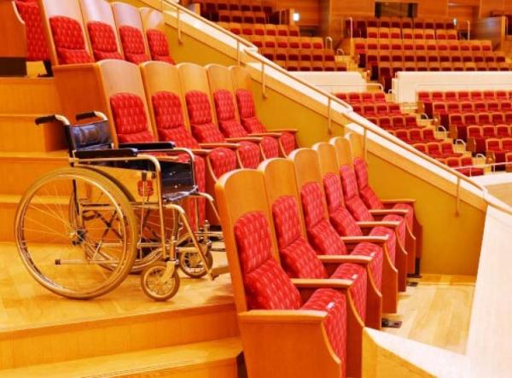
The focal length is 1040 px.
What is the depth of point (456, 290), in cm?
705.2
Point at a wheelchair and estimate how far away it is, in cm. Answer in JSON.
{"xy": [113, 216], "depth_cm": 491.2}
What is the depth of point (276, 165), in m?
5.025
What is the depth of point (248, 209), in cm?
459.3
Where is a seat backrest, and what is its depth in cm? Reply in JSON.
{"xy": [253, 245], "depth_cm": 451.4}
